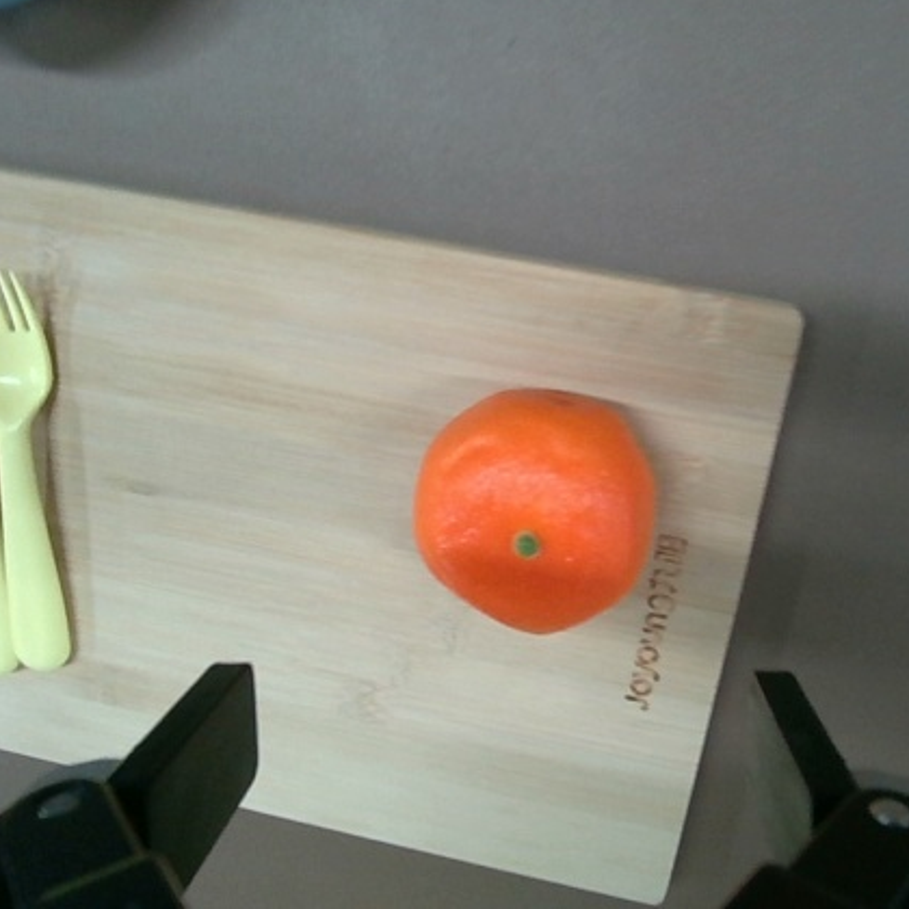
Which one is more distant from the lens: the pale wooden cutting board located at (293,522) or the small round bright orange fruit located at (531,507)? The pale wooden cutting board.
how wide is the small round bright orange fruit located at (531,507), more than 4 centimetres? Yes.
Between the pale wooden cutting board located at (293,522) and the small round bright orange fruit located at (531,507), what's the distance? 11.4 centimetres.
